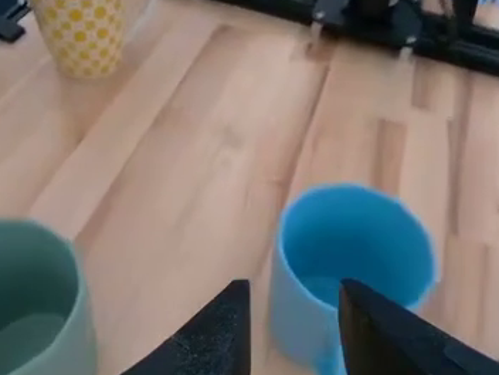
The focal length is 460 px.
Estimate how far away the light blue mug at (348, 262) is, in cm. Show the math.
True size ≈ 12.0 cm
Edge pixels: (284, 353), (394, 199)
Size in the image = √((394 − 284)² + (353 − 199)²) = 189 px
Depth = focal length × true size ÷ size in the image = 460 × 12.0 ÷ 189 = 29.2 cm
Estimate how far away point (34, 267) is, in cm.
25.2
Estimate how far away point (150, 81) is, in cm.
45.5
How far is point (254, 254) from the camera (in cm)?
34.8
